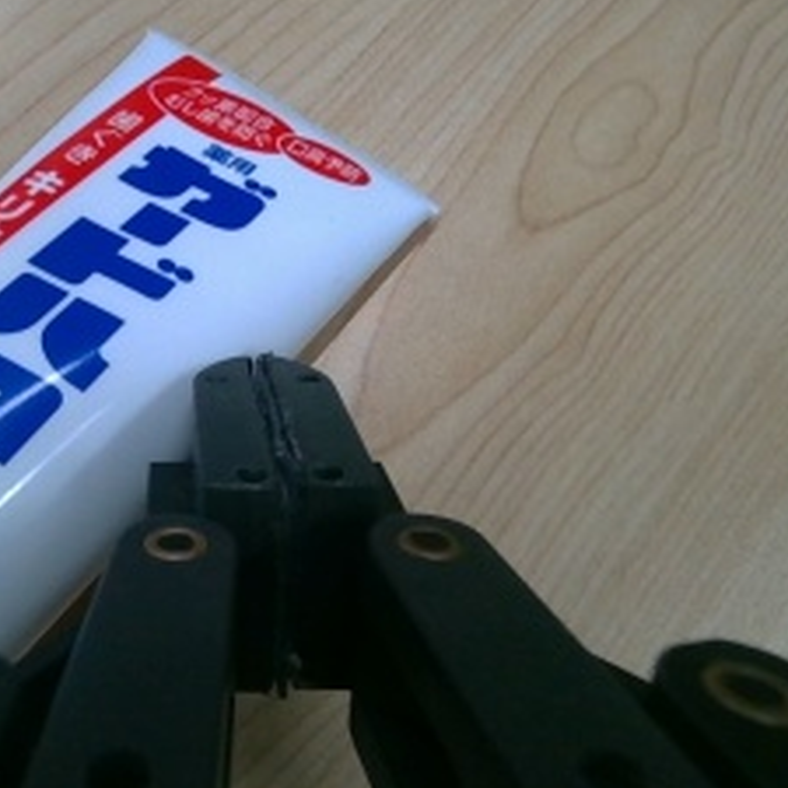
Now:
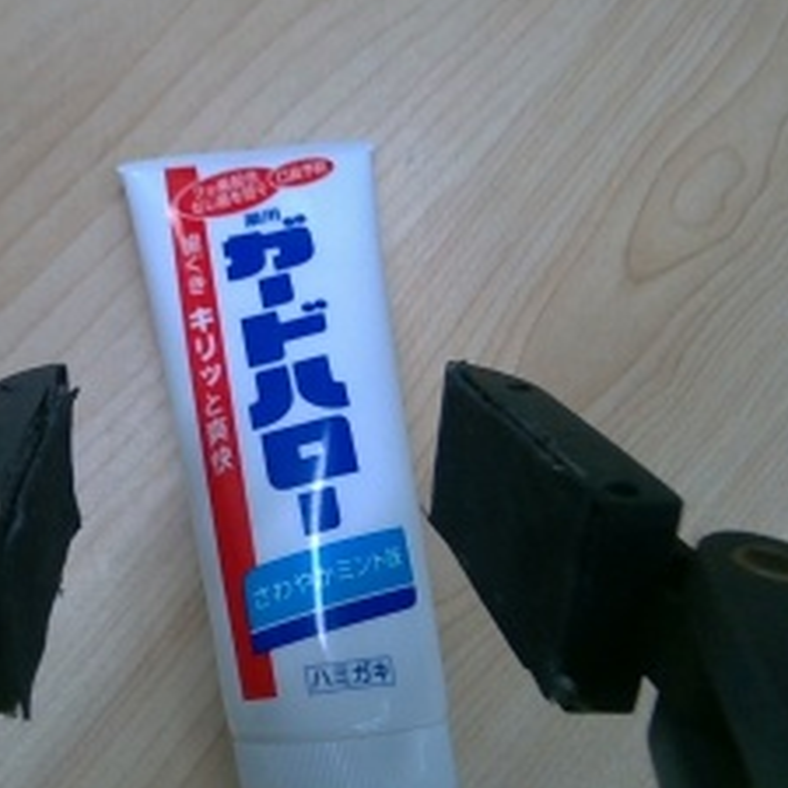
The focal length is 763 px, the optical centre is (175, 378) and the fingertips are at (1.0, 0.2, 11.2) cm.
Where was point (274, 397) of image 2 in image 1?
[13, 309]
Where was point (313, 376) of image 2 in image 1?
[82, 328]
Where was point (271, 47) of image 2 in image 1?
out of view
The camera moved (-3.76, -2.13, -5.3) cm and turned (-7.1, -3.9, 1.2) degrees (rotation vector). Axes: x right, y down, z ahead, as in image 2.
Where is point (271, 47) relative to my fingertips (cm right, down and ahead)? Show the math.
Match in image 1: out of view, so can't triangulate
Estimated depth: about 19.9 cm
Right of the camera = (x - centre x) * depth / focal length = (271 - 175) * 19.9 / 763 = 2.5 cm
Down from the camera = (y - centre y) * depth / focal length = (47 - 378) * 19.9 / 763 = -8.6 cm
Offset = (right, down, depth) - fingertips = (2.5, -8.6, 19.9) - (1.0, 0.2, 11.2) = (1.5, -8.8, 8.7) cm
Is that point where the fingertips would close? no
